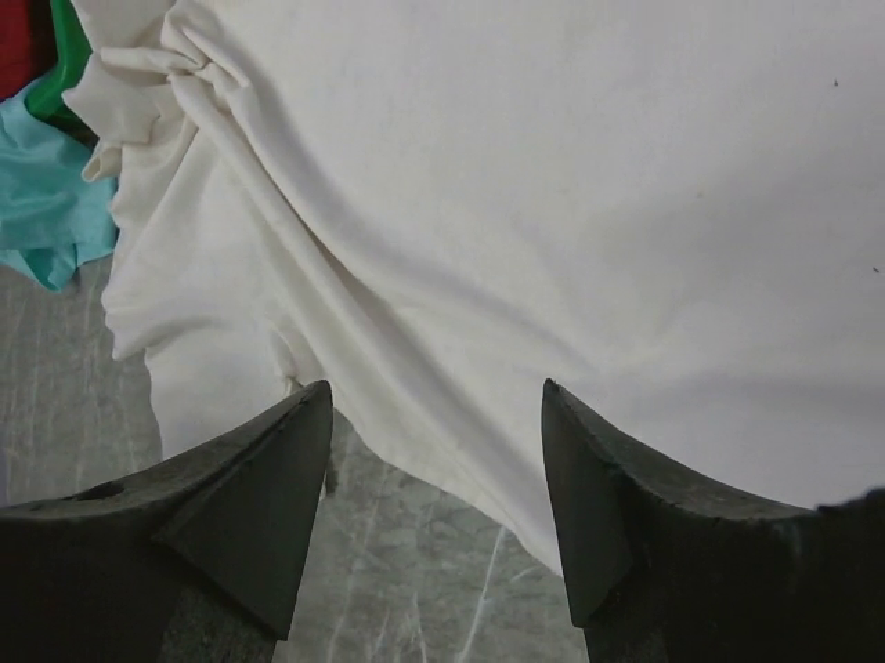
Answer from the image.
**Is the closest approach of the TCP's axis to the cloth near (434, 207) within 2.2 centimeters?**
No

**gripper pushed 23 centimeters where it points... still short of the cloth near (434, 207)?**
No

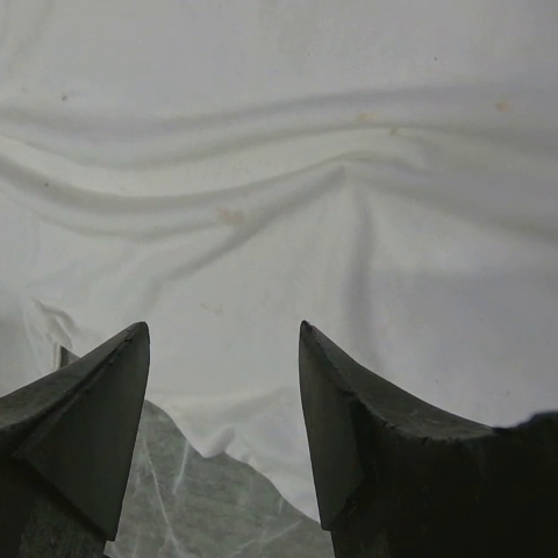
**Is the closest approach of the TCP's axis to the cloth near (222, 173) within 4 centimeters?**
Yes

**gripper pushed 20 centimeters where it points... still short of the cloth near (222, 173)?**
No

